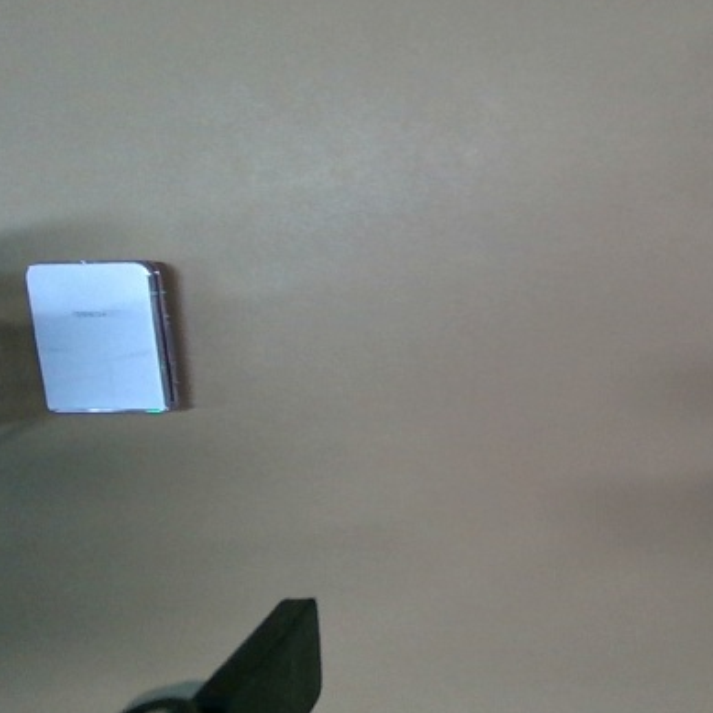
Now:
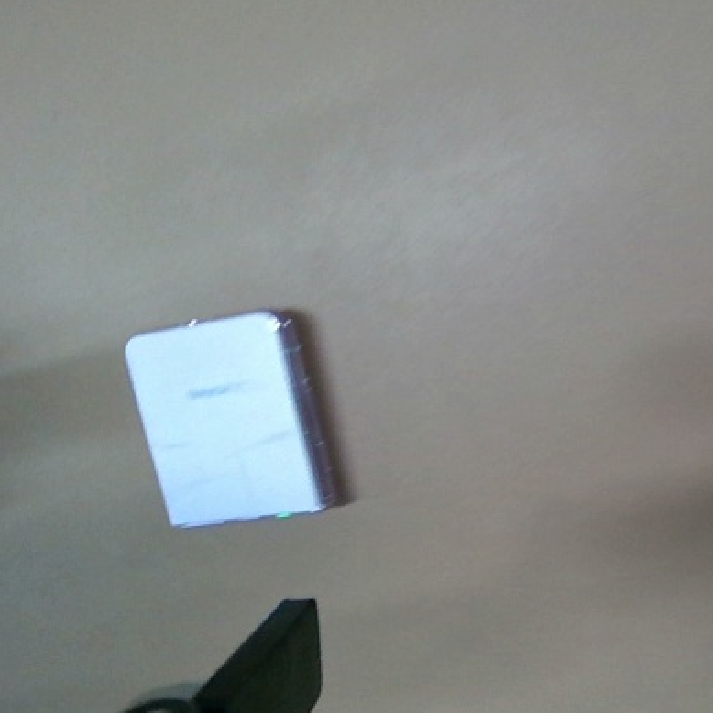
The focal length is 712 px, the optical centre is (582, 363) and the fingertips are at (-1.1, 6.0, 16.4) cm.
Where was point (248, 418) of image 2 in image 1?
[118, 337]
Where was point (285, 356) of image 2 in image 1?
[152, 297]
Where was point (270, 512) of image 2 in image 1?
[126, 408]
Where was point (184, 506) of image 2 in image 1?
[59, 396]
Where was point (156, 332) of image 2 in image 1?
[53, 264]
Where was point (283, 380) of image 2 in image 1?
[149, 314]
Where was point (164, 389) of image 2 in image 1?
[54, 307]
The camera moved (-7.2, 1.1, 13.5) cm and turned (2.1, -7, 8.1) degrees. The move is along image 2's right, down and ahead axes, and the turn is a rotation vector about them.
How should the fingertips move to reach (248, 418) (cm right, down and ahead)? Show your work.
Same point in image 1: (118, 337)
Lens distortion: small, but there's too little parallax to triangulate reliably
Depth by eye ≈ 29.1 cm
Right of the camera = (x − centre x) × depth / focal length = (248 − 582) × 29.1 / 712 = -13.7 cm
Down from the camera = (y − centre y) × depth / focal length = (418 − 363) × 29.1 / 712 = 2.2 cm
Offset = (right, down, depth) − fingertips = (-13.7, 2.2, 29.1) − (-1.1, 6.0, 16.4) = (-12.6, -3.8, 12.7) cm
Between the fingers? no
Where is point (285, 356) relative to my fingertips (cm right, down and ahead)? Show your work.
Same point in image 1: (152, 297)
Lens distortion: small, but there's too little parallax to triangulate reliably
Depth by eye ≈ 28.6 cm
Right of the camera = (x − centre x) × depth / focal length = (285 − 582) × 28.6 / 712 = -11.9 cm
Down from the camera = (y − centre y) × depth / focal length = (356 − 363) × 28.6 / 712 = -0.3 cm
Offset = (right, down, depth) − fingertips = (-11.9, -0.3, 28.6) − (-1.1, 6.0, 16.4) = (-10.8, -6.3, 12.2) cm
Between the fingers? no
